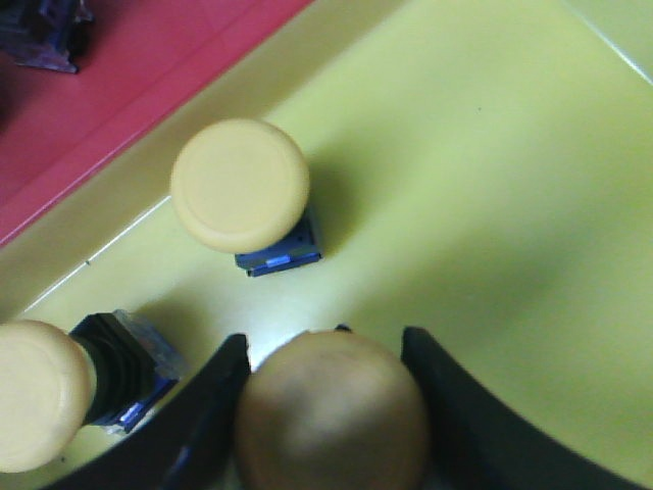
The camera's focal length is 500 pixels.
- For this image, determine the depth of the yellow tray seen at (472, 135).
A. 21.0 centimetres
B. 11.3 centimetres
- A.
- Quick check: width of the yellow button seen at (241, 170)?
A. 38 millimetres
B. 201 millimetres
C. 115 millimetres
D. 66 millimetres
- A.
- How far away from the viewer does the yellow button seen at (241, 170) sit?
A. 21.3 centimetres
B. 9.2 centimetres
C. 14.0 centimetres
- C.
